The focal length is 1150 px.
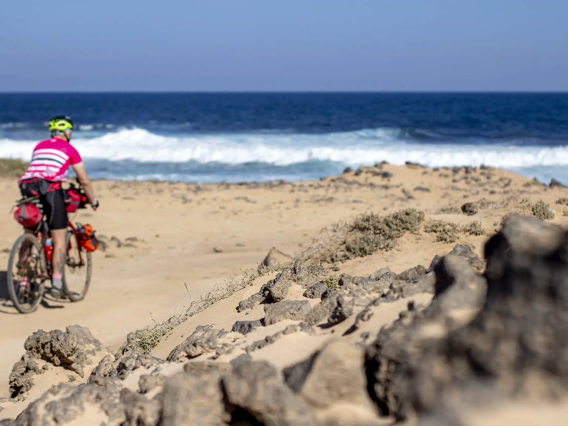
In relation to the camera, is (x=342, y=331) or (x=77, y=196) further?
(x=77, y=196)

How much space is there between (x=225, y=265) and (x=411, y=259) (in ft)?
16.6

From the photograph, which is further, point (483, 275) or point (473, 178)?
point (473, 178)

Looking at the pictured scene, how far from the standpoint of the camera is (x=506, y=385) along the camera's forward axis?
2.91 m

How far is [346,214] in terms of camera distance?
2336 centimetres

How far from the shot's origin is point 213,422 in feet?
13.3

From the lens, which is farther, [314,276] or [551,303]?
[314,276]

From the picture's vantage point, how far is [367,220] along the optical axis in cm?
1294

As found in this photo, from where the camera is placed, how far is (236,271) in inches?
590

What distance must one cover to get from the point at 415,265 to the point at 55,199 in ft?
12.0

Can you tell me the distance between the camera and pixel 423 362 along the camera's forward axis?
132 inches

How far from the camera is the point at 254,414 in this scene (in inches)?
149

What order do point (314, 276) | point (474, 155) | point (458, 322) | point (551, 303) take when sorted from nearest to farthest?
1. point (551, 303)
2. point (458, 322)
3. point (314, 276)
4. point (474, 155)

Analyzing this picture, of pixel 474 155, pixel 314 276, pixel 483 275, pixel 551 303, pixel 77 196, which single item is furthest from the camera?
pixel 474 155

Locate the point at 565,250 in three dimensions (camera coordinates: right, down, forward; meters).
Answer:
(0.74, 0.10, 3.03)

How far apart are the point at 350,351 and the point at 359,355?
5 cm

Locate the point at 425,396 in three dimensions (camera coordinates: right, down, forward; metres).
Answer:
(0.39, 0.51, 3.20)

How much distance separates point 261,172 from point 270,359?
137 ft

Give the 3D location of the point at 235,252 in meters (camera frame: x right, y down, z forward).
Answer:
(-0.75, 0.62, 18.01)

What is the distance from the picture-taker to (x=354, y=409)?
3870 millimetres

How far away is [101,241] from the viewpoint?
1834cm

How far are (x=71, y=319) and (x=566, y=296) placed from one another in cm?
977

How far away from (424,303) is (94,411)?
1455 mm
